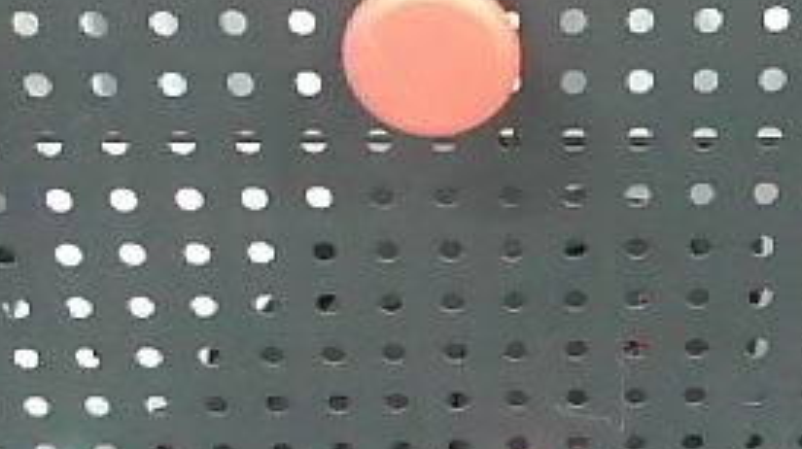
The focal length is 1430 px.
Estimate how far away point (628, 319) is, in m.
0.372
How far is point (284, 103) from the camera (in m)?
0.342
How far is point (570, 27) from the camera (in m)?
0.336
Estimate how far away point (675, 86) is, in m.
0.342
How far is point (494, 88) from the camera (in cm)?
31.7
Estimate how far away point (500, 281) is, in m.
0.366
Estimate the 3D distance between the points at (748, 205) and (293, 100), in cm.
11.4
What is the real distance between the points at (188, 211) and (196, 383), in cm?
5.2
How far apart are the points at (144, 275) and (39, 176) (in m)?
0.036
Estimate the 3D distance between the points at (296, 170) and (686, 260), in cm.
10.0
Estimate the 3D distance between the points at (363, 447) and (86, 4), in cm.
14.0
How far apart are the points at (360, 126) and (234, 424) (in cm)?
9.7
